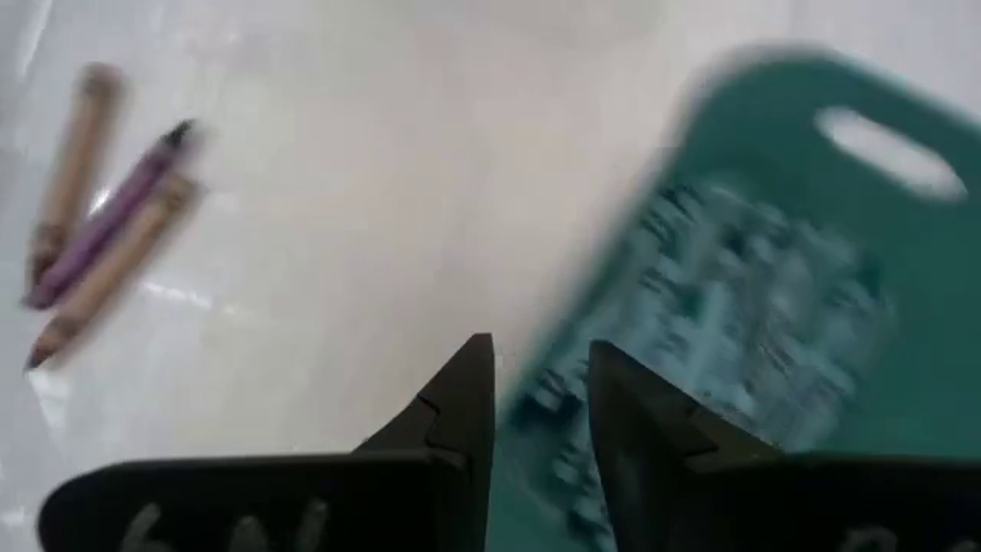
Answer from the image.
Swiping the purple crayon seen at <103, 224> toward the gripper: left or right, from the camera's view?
right

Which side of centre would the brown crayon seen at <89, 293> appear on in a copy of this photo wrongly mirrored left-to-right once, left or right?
right

